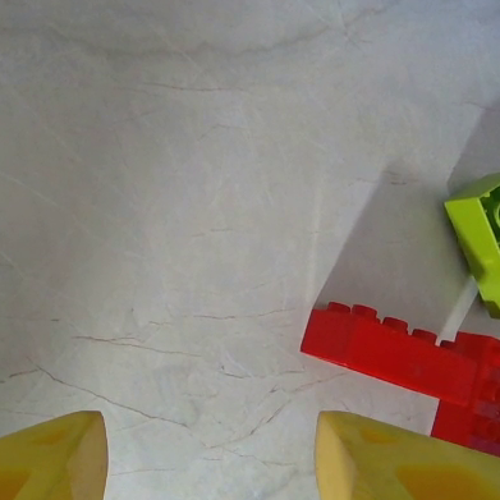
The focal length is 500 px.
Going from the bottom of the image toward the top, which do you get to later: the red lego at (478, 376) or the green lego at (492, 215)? the green lego
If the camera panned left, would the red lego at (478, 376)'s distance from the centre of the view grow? yes
